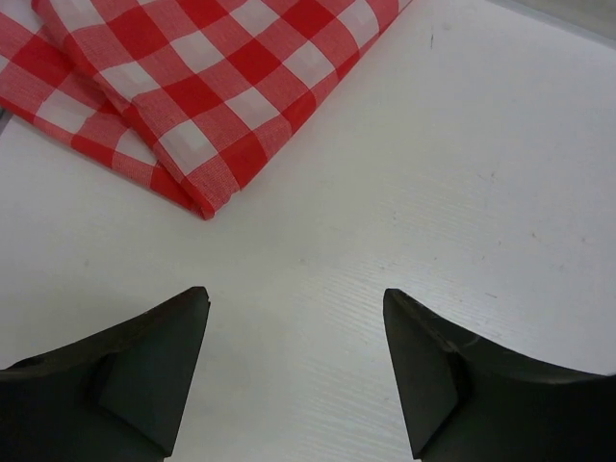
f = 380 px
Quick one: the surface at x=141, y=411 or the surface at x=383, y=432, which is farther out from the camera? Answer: surface at x=383, y=432
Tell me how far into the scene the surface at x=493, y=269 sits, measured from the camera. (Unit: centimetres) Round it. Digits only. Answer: 29
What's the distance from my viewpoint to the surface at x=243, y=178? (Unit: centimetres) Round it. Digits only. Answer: 26
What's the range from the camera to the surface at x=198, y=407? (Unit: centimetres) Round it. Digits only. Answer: 26
